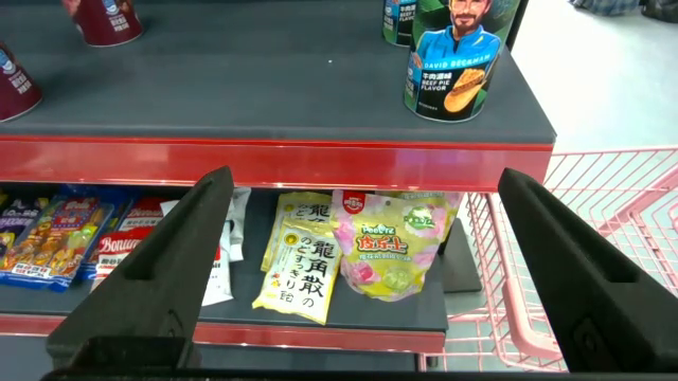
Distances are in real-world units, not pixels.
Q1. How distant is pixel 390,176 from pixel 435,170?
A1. 3.6cm

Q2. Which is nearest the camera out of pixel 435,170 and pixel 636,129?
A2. pixel 435,170

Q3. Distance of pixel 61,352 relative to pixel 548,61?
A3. 267.4cm

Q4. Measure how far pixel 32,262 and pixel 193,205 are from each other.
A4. 77.5cm

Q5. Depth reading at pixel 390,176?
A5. 27.9cm

